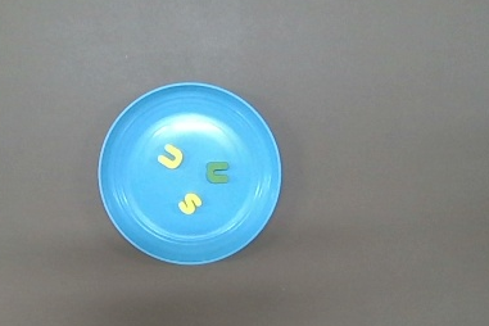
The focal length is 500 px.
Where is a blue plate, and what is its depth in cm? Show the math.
Position in the image: (128, 203)
Endpoints: (125, 109), (254, 238)
Size in pixels = √((254 - 125)² + (238 - 109)²) = 182 px
True size ≈ 19.8 cm
Distance from the camera = focal length · true size / size in pixels = 500 · 19.8 / 182 = 54.4 cm
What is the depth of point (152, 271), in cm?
58.1
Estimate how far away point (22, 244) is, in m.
0.57
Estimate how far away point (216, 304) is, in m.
0.59
